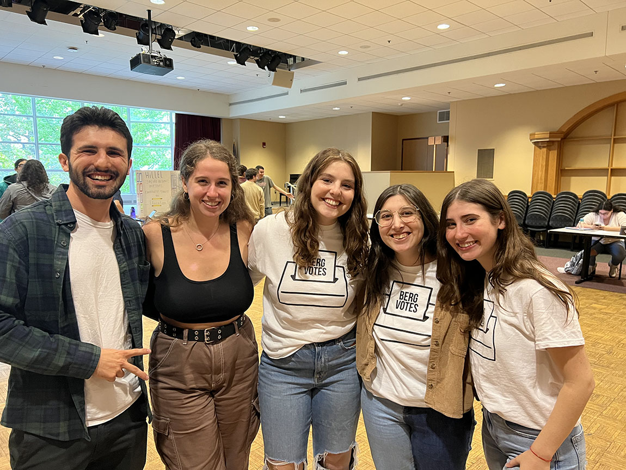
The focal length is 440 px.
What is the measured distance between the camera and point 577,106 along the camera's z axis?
9.40m

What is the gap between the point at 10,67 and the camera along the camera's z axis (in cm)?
1034

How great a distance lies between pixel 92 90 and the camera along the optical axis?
37.9 ft

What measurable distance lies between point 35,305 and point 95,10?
7.37 metres

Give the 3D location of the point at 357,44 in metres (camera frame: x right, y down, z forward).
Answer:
(0.85, -3.59, 8.27)

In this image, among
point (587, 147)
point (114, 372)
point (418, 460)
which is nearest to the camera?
point (114, 372)

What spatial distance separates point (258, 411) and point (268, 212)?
7.27 m

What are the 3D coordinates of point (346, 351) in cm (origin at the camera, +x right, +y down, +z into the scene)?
(13, 44, 165)

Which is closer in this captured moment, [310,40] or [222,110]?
[310,40]

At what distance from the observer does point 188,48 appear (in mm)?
8469

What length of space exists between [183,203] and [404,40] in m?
7.42

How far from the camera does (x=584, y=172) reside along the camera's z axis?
977cm

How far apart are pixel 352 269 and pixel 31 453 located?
45.6 inches

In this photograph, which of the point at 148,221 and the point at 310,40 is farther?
the point at 310,40

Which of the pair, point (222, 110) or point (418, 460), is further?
point (222, 110)

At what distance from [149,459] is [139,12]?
253 inches

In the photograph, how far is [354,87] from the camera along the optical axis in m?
10.5

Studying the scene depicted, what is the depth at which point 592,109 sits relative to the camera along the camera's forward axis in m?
9.20

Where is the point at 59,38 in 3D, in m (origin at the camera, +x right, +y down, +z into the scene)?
(-4.76, -3.68, 8.22)

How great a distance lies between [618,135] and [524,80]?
7.78 feet

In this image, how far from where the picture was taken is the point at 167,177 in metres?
6.80

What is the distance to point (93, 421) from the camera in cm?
133

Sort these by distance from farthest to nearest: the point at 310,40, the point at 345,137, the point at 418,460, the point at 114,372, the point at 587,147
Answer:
1. the point at 345,137
2. the point at 587,147
3. the point at 310,40
4. the point at 418,460
5. the point at 114,372
